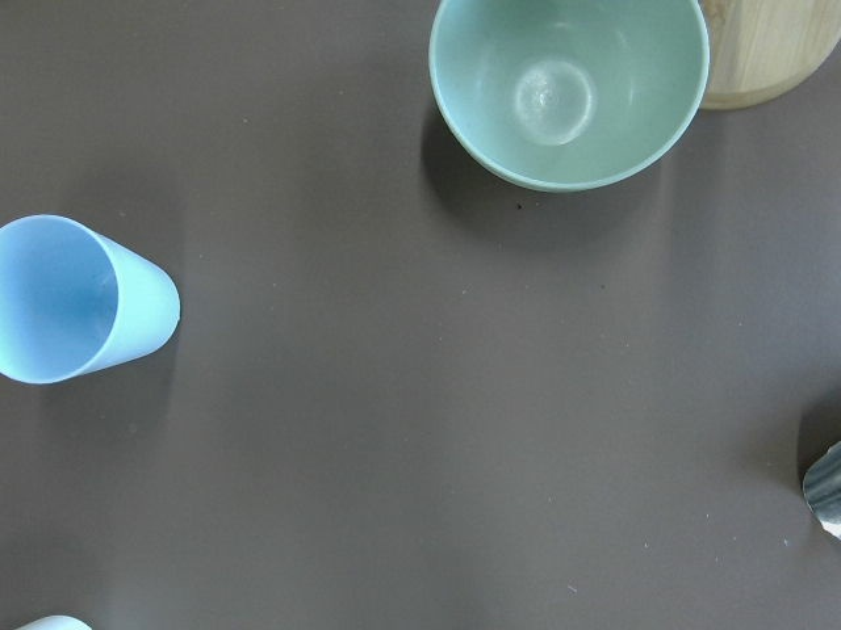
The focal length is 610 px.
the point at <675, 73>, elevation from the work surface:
4 centimeters
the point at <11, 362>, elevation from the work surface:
7 centimeters
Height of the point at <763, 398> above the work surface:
0 centimeters
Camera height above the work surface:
35 centimeters
